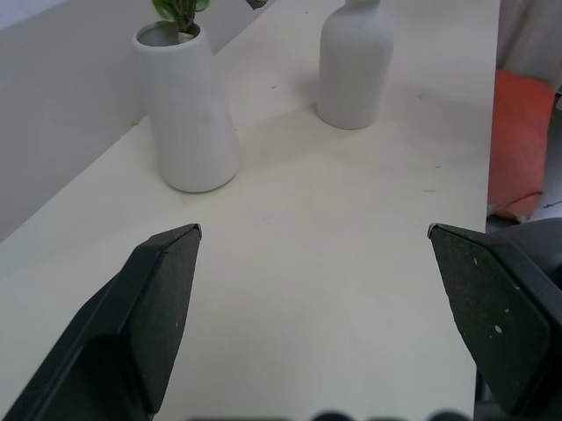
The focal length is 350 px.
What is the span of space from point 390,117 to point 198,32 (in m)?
0.243

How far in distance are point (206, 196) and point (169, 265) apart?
0.265 metres

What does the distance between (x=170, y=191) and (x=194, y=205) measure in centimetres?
3.3

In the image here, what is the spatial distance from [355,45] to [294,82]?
0.485 ft

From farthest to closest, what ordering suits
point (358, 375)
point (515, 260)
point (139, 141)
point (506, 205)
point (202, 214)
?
point (506, 205) > point (139, 141) > point (202, 214) > point (358, 375) > point (515, 260)

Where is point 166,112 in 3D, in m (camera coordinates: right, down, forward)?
(-0.091, -0.079, 0.274)

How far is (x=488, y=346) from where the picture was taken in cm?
7.5

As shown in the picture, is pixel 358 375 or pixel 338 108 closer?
pixel 358 375

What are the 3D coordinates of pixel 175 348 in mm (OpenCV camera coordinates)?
(-24, 31, 79)

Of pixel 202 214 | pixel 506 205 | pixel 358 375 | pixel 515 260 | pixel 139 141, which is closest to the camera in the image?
pixel 515 260

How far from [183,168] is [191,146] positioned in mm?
27

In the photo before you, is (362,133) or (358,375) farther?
(362,133)

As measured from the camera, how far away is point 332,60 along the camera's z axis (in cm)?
34.6

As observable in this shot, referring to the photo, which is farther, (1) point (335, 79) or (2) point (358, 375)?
(1) point (335, 79)

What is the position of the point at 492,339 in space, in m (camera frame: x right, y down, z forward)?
(0.046, 0.028, 0.074)

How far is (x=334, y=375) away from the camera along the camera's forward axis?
229 millimetres

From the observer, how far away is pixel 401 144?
0.380 meters

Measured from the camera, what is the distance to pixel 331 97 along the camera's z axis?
376 millimetres

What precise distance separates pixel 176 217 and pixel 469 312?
11.02 inches

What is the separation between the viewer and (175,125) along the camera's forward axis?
0.924 feet

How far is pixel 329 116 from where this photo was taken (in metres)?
0.395

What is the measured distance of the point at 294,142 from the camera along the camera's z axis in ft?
1.267

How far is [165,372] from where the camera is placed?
73 mm
